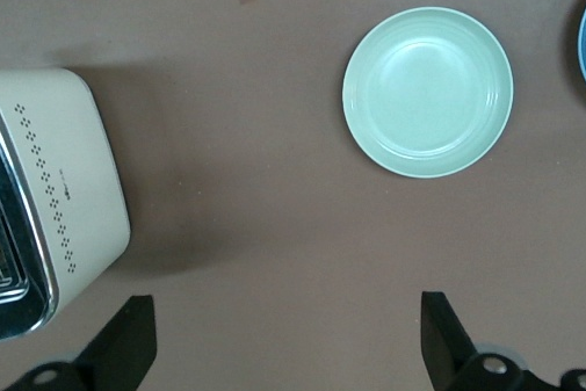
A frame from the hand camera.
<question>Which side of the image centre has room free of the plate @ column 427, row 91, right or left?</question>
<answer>Left</answer>
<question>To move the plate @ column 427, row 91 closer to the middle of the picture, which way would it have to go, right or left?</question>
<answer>Left</answer>
